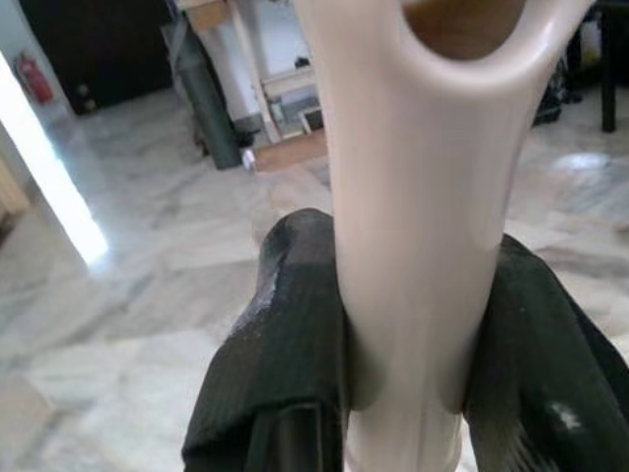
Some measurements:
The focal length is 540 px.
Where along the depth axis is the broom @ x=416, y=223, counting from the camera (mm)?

That's 59 mm.

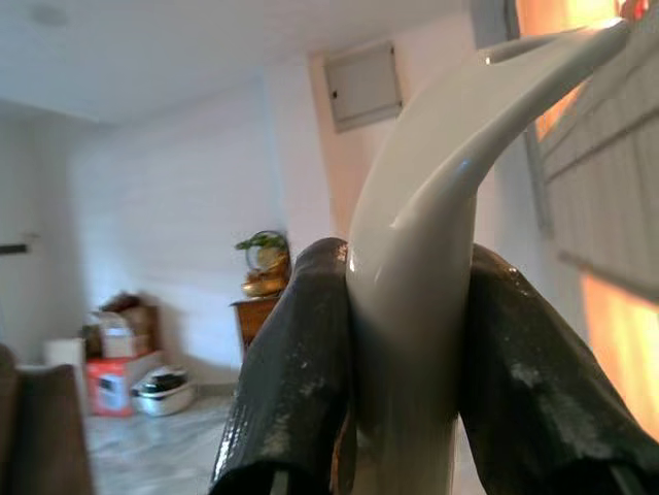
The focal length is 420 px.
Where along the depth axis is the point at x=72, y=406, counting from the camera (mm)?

That's 853 mm.

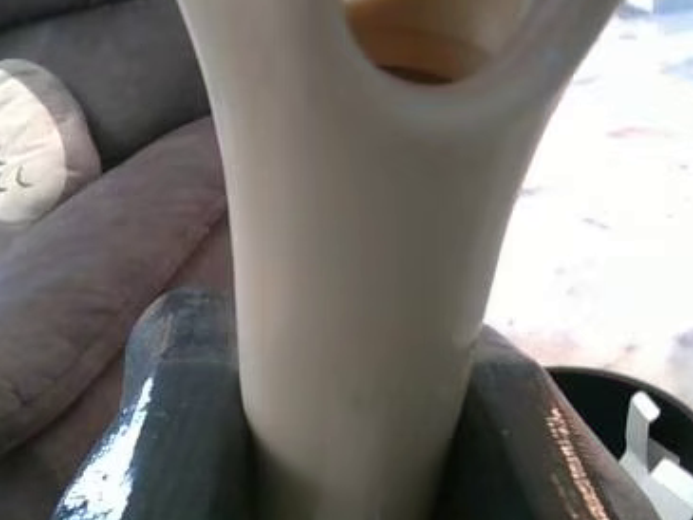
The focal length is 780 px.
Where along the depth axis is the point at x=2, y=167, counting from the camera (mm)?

That's 980 mm.

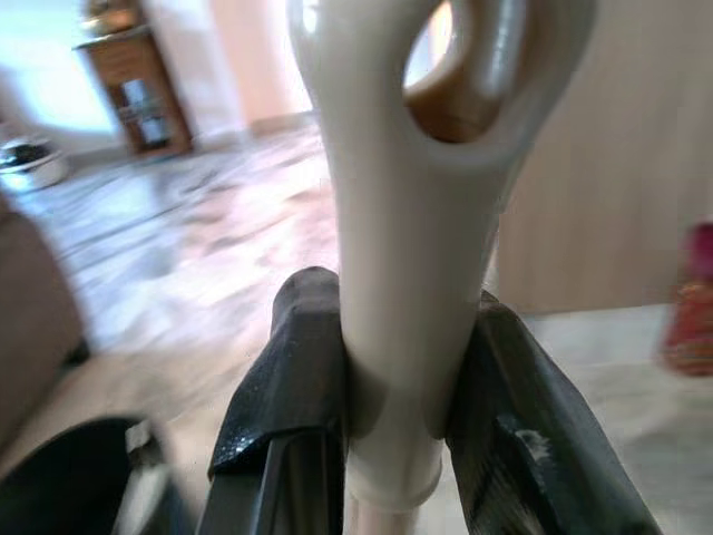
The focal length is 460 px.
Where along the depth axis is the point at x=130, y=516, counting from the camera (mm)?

That's 659 mm.

